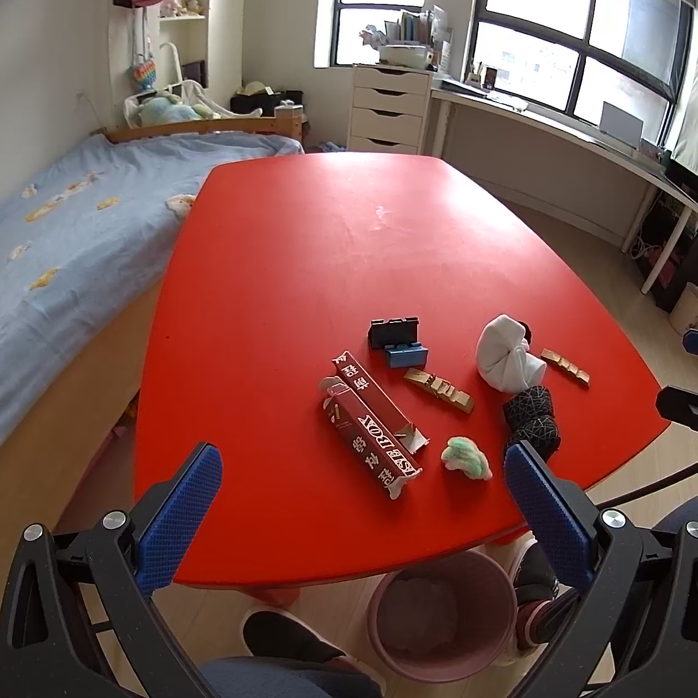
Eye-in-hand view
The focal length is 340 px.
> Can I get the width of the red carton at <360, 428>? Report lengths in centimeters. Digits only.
2.7
